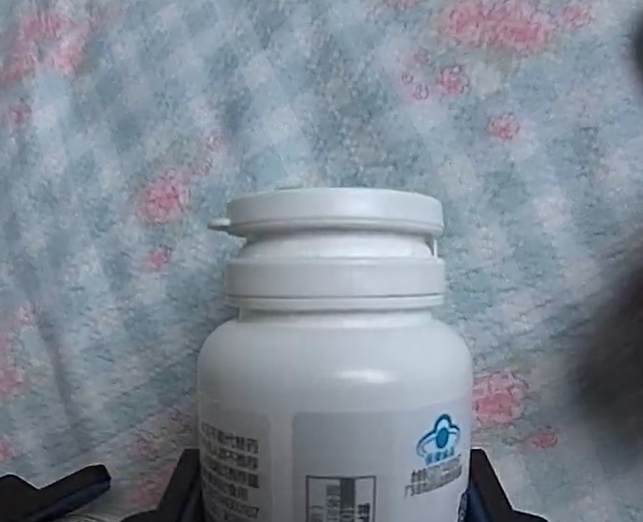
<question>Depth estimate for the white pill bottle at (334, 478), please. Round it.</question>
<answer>8 centimetres</answer>
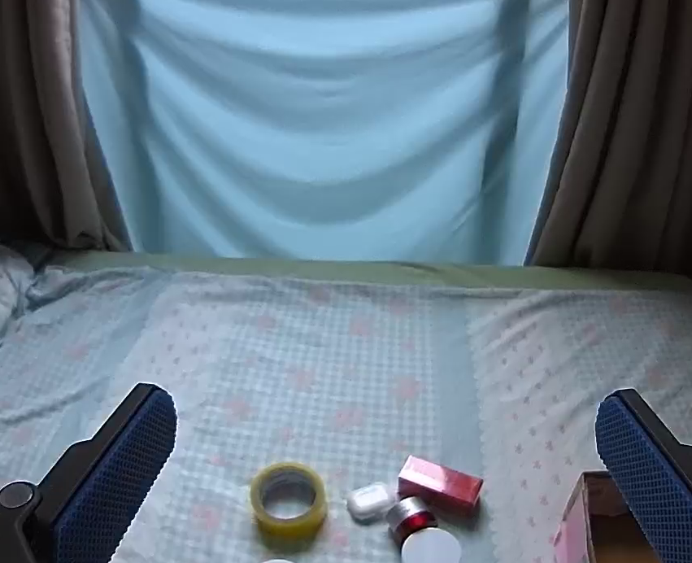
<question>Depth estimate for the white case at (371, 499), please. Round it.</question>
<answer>63 centimetres</answer>
